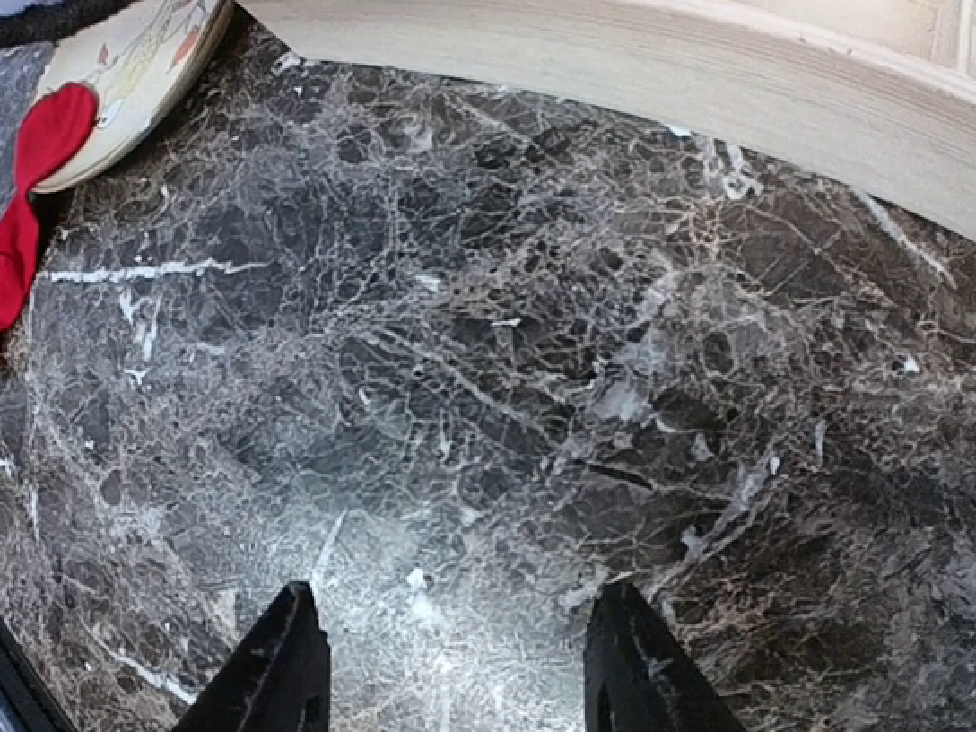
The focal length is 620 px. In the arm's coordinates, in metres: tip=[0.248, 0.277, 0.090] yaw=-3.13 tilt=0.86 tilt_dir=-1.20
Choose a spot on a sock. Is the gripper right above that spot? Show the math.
Sock: at (58, 126)
Spot straight below the gripper: (580, 570)
Offset right in the picture ≈ -0.279 m
Offset up in the picture ≈ 0.226 m
Picture right, in the arm's axes = (cos(yaw), sin(yaw)) = (cos(-3.13), sin(-3.13)) = (-1.000, -0.012)
Picture up, in the arm's axes = (-sin(yaw), cos(yaw)) = (0.012, -1.000)
Move = offset right × picture right + offset up × picture up = -0.279 × (-1.000, -0.012) + 0.226 × (0.012, -1.000) = (0.282, -0.223) m
Target = tip + move = (0.248, 0.277) + (0.282, -0.223) = (0.530, 0.054) m
Distance to move = √(0.282² + (-0.223)²) = 0.360 m
Lined up (within 0.02 m)? 0.360 ≥ 0.02, so no
